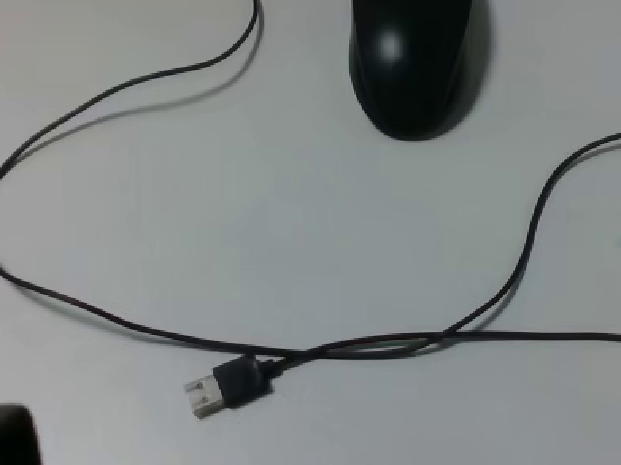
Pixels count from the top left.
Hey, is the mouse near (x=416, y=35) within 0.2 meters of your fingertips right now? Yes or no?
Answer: no
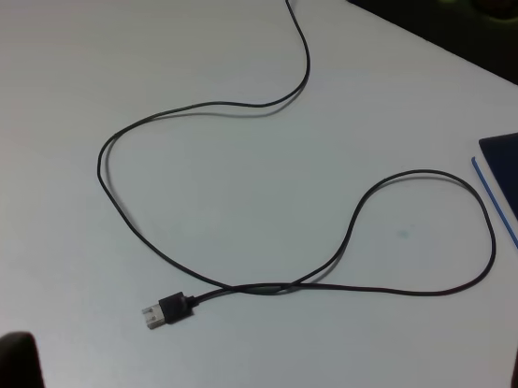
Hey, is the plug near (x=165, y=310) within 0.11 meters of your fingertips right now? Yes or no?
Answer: no
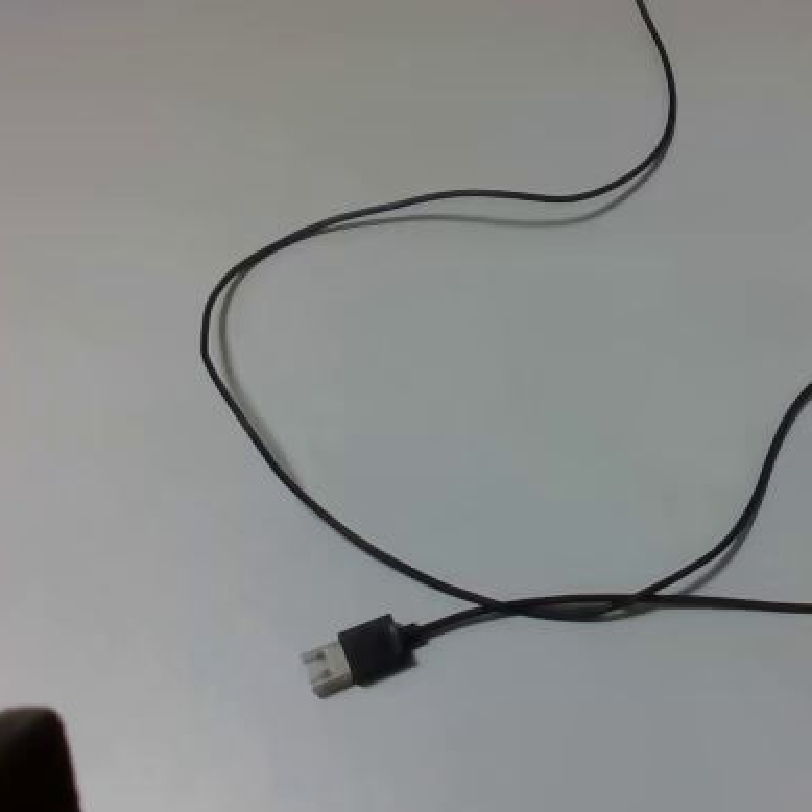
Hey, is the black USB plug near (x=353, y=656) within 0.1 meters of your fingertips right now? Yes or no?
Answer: no
